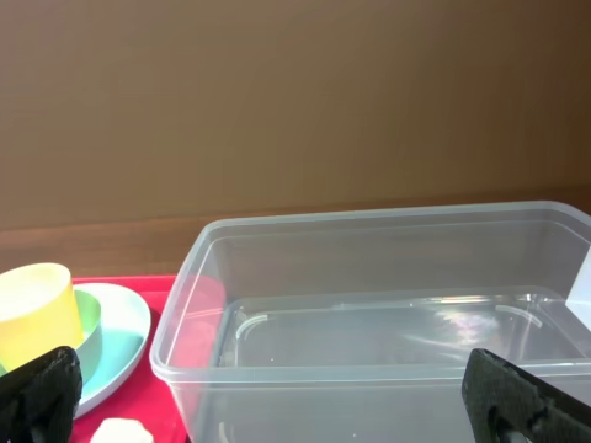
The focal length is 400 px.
Does the plate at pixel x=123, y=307 lie on the left-hand or right-hand side of the gripper?
=> The answer is left.
how far do I still have to push forward to be even with the plate
Roughly is fine.
=> Roughly 25 cm.
